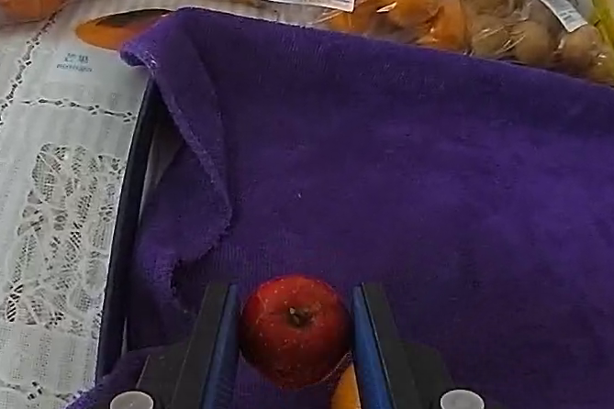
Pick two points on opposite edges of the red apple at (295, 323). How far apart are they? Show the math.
Real span ≈ 2.4 cm
Endpoints: (295, 274), (295, 390)
Span in pixels = 390 - 274 = 116 px
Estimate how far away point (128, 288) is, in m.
0.149
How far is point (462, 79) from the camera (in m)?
0.251
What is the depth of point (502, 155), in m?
0.255
